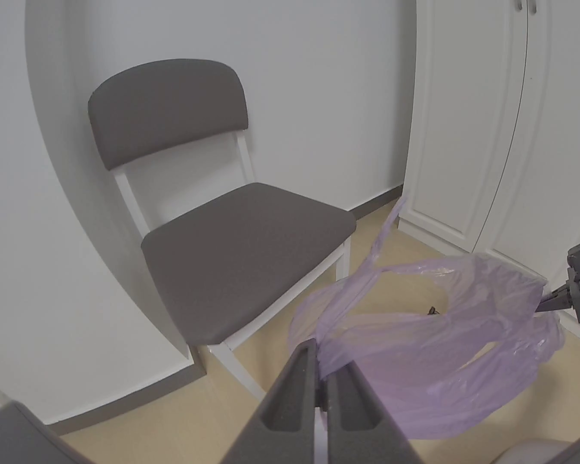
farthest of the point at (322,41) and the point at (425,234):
the point at (425,234)
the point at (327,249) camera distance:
39.6 centimeters
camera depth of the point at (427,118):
70.0 centimeters
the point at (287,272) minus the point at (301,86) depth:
-33.0 centimeters
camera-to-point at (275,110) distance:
68.2 centimeters
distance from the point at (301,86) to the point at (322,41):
19.3 centimeters
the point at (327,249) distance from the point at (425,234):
79.0 centimeters
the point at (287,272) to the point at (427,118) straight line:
81.0 centimeters
